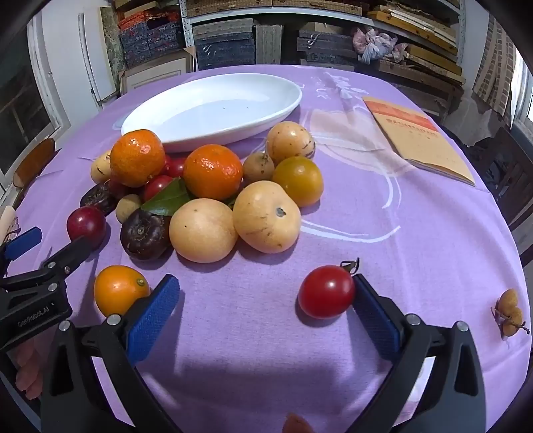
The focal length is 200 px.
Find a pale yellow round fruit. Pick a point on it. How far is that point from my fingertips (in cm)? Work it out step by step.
Where the fingertips would meet: pixel (265, 275), depth ≈ 12.9 cm
Pale yellow round fruit: pixel (202, 233), depth ≈ 11.4 cm
Ahead = object depth − fingertip depth = 11.4 − 12.9 = -1.5 cm
Right of the fingertips ≈ -3.6 cm
Down from the fingertips ≈ -2.8 cm
Distance = √(ahead² + right² + down²) = √((-1.5)² + (-3.6)² + (-2.8)²) = 4.8 cm
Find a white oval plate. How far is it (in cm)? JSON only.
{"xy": [226, 109], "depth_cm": 26.6}
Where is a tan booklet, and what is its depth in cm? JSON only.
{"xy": [411, 133], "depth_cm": 23.0}
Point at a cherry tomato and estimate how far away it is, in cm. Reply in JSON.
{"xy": [326, 293], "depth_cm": 9.4}
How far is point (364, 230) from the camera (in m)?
0.142
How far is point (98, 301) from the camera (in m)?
0.084
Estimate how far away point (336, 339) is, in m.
0.098
